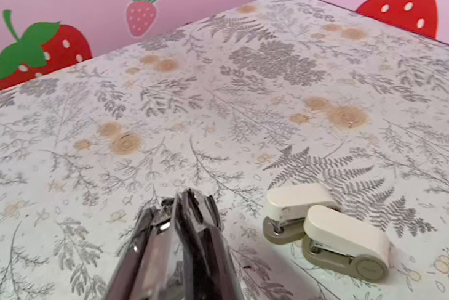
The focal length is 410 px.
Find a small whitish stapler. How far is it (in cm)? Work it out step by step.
Location: (290, 201)
Edges: (263, 230), (323, 184)
Size in the image = √((323 − 263)² + (230 − 184)²) = 76 px
True size ≈ 6.4 cm
Depth = focal length × true size / size in the image = 410 × 6.4 / 76 = 34.5 cm
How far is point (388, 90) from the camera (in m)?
0.527
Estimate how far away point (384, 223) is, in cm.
36.3
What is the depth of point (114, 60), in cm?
68.0
